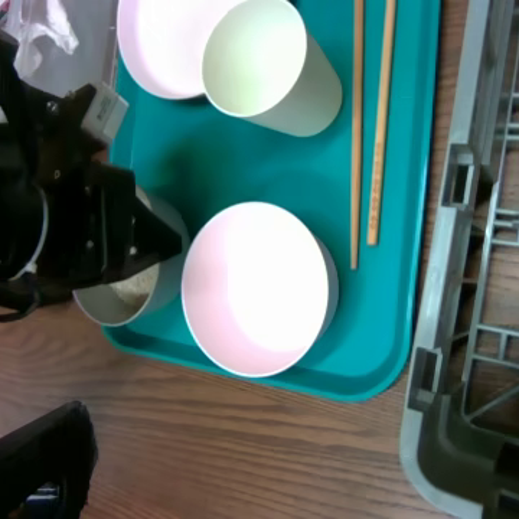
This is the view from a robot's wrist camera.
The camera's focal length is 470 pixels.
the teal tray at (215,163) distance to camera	40 centimeters
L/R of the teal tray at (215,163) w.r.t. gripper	left
